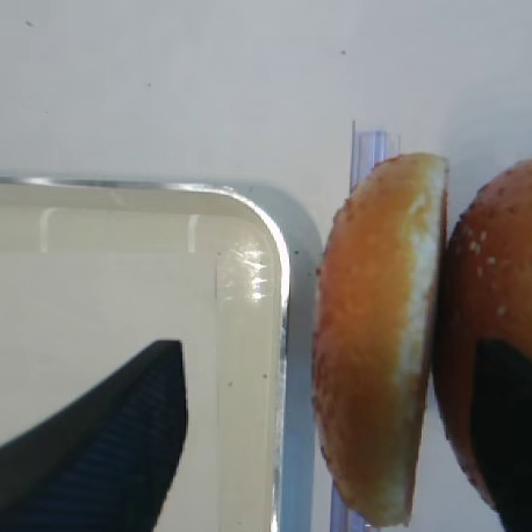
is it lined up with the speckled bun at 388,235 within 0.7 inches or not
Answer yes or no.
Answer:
No
